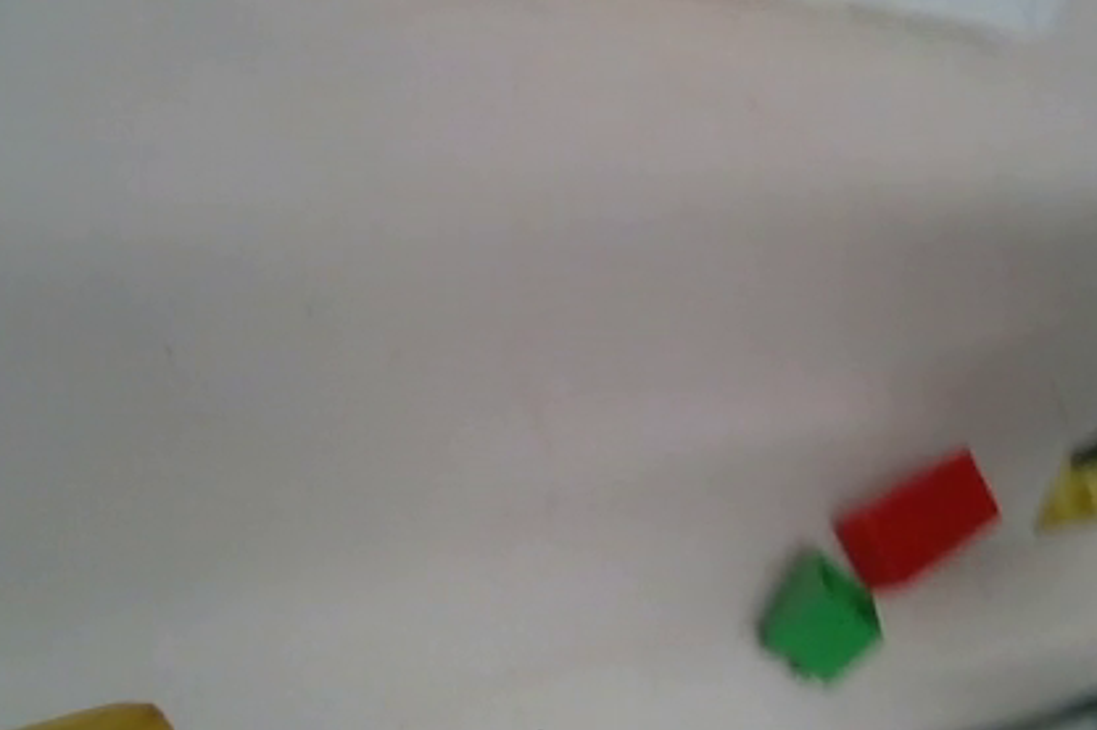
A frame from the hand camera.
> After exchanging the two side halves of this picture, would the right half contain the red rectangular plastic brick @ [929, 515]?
no
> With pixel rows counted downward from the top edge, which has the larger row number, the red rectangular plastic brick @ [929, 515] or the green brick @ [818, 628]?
the green brick
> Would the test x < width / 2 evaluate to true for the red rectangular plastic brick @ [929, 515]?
no
